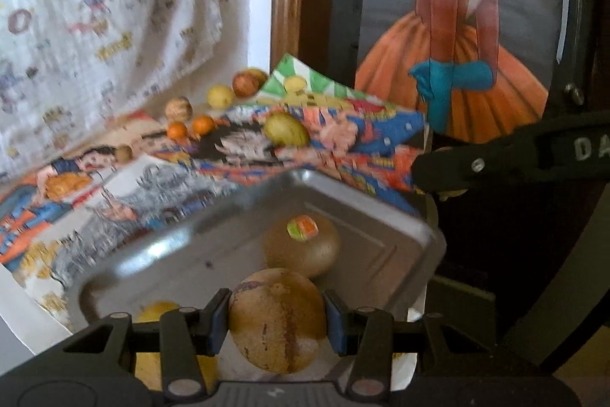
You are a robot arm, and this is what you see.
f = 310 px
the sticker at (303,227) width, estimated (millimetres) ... 22
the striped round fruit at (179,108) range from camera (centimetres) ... 52.6
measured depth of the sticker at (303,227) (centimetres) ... 23.4
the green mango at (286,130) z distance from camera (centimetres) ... 44.8
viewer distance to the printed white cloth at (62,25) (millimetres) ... 292
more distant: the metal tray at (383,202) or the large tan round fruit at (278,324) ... metal tray
